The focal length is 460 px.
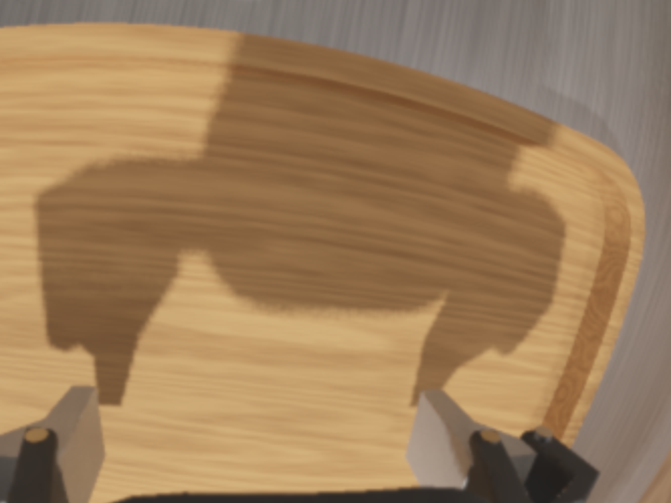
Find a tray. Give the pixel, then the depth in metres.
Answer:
[224, 252], 0.103 metres

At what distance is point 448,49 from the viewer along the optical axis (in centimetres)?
10.9

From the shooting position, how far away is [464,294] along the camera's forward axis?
0.394 ft

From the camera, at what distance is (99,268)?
0.317 feet

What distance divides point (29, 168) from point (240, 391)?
0.252 feet

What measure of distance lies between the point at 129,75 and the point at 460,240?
0.289ft

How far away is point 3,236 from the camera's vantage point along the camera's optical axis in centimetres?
8.9

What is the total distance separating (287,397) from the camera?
114 millimetres

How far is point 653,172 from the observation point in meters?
0.133

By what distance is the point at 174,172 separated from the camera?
3.81 inches

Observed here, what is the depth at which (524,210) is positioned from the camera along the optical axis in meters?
0.119

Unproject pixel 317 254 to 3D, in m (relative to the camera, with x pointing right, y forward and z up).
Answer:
(-0.004, 0.108, -0.001)

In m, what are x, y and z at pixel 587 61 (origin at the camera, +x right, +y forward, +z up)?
(0.078, 0.119, 0.060)

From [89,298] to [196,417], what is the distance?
42mm
